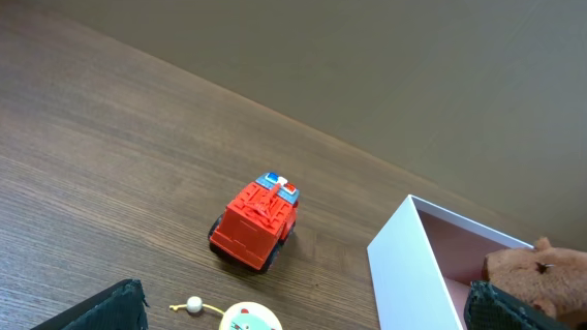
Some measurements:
Input: Which direction, left or right as seen by the camera, moves the brown plush toy horizontally farther from the red toy truck?
Output: Right.
Input: Which side of centre would the brown plush toy appear on in a copy of this photo wrongly mirrored left-to-right twice, left or right?
Output: Right.
